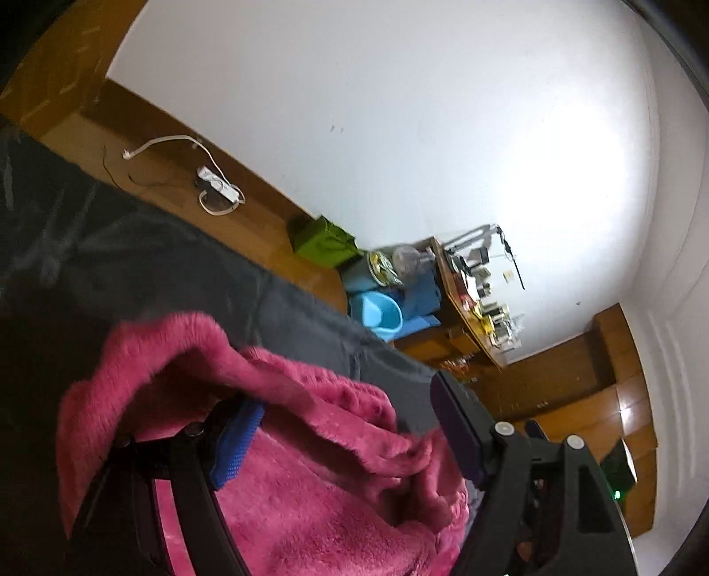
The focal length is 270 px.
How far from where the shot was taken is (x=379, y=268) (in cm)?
167.6

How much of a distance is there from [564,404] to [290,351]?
13.909 feet

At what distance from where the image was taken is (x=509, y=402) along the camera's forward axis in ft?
11.25

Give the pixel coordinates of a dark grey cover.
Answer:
(146, 265)

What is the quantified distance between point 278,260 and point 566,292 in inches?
113.27

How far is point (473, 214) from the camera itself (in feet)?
5.06

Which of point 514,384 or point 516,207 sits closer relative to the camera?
point 516,207

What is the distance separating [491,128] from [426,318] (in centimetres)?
120.5

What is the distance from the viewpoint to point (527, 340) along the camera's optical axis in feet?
10.61

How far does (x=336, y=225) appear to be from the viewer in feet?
5.27

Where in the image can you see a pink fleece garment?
[283, 465]

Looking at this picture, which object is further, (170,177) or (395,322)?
(395,322)

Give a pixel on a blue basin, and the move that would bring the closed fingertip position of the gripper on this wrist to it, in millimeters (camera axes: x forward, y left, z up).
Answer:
(377,317), offset (1611, -184, -64)

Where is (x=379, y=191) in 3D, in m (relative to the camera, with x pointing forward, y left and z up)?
(1.419, -0.173, 0.607)

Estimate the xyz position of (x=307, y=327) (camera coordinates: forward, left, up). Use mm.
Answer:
(318, 48, -30)

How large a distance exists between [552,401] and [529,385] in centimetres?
48.3

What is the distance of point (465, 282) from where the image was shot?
1.69 metres

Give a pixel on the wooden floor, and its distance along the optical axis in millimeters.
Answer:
(248, 221), 1346 millimeters

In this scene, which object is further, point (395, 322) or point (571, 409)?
point (571, 409)

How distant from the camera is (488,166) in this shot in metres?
1.25

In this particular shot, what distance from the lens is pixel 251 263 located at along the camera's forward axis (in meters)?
0.28

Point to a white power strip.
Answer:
[220, 186]
